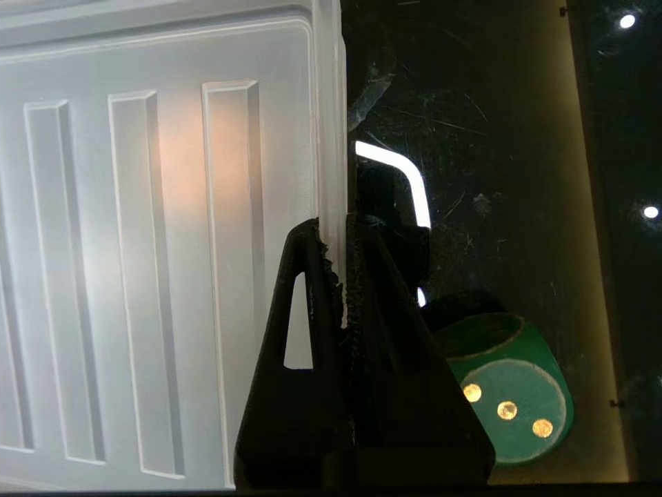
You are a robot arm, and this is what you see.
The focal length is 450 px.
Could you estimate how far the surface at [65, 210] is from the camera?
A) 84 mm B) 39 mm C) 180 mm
C
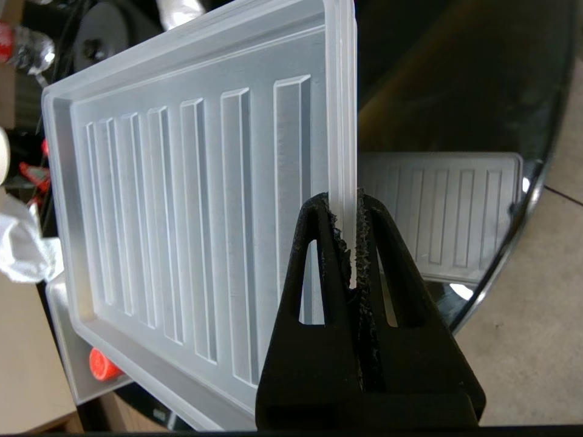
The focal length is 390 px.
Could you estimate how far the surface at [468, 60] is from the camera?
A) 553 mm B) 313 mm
B
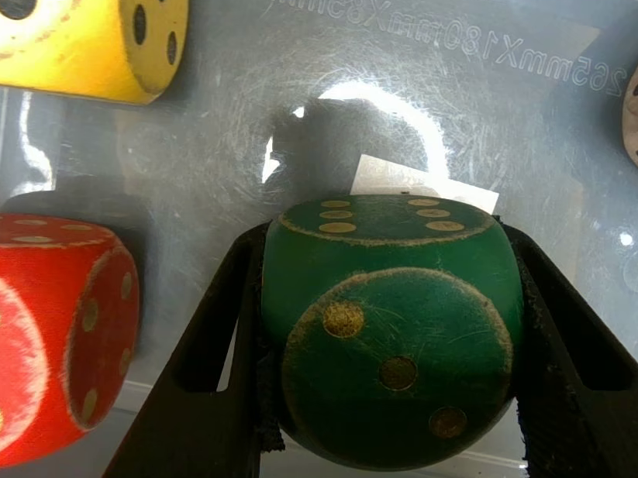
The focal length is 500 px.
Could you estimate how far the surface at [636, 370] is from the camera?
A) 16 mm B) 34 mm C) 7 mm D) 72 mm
D
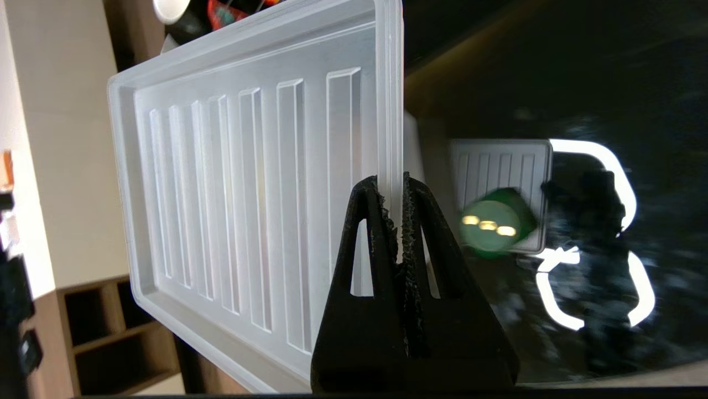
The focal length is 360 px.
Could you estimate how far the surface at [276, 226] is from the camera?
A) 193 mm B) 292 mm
A
